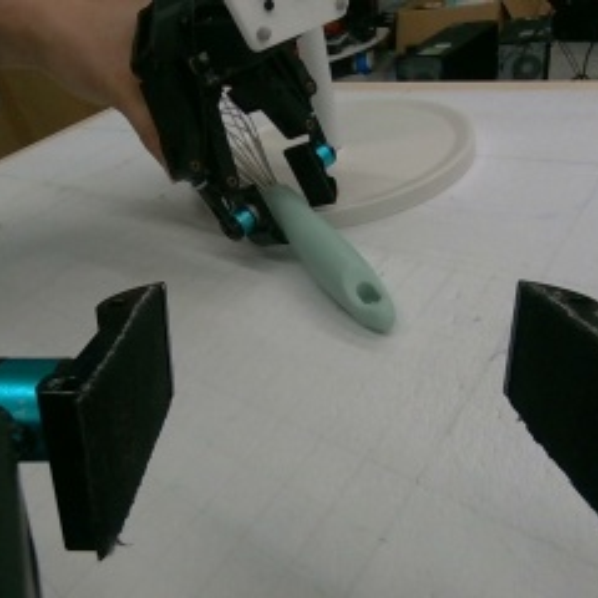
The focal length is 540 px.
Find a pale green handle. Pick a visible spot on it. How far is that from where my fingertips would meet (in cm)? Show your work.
Where the fingertips would meet: pixel (326, 329), depth ~ 11.2 cm
Pale green handle: pixel (340, 270), depth ~ 26.3 cm
Forward = object depth - fingertip depth = 26.3 - 11.2 = 15.1 cm
Right of the fingertips ~ 1.9 cm
Down from the fingertips ~ -2.0 cm
Total distance = sqrt(forward**2 + right**2 + down**2) = sqrt(15.1**2 + 1.9**2 + (-2.0)**2) = 15.3 cm
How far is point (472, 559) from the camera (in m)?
0.162
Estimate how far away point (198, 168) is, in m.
0.279
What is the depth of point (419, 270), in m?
0.283
